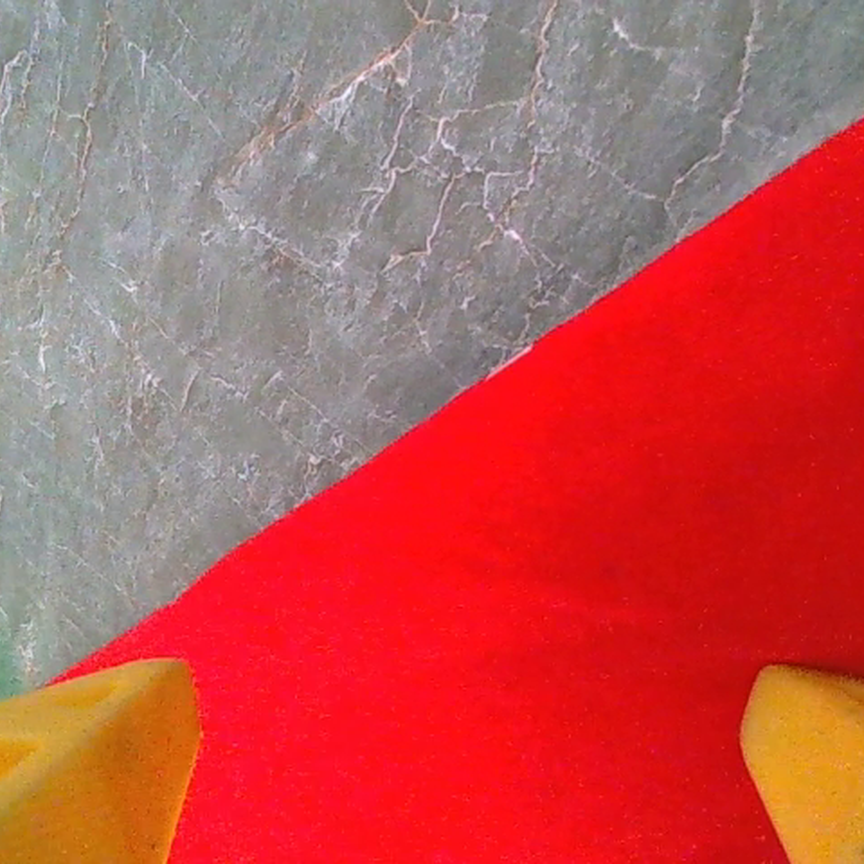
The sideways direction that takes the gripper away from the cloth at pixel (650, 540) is left.
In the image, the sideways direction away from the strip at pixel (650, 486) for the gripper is left.
